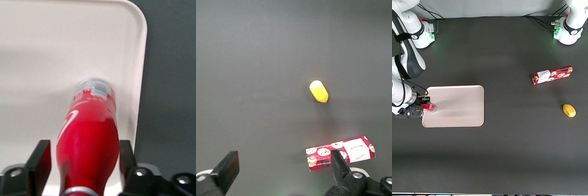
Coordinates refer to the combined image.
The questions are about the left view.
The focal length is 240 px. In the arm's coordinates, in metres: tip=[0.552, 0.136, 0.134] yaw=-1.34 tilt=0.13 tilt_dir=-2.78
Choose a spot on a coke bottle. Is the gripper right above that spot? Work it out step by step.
Coke bottle: at (88, 131)
Going straight down, the gripper lands at: (81, 152)
Gap right in the image ≈ 0.004 m
Gap up in the image ≈ 0.009 m
Image right, in the arm's axes = (cos(yaw), sin(yaw)) = (cos(-1.34), sin(-1.34)) = (0.229, -0.973)
Image up, in the arm's axes = (-sin(yaw), cos(yaw)) = (0.973, 0.229)
Move = gap right × image right + gap up × image up = 0.004 × (0.229, -0.973) + 0.009 × (0.973, 0.229) = (0.010, -0.002) m
New position = tip + move = (0.552, 0.136) + (0.010, -0.002) = (0.562, 0.134) m
Distance to move = √(0.010² + (-0.002)²) = 0.010 m
Lined up (within 0.02 m)? 0.010 < 0.02, so yes
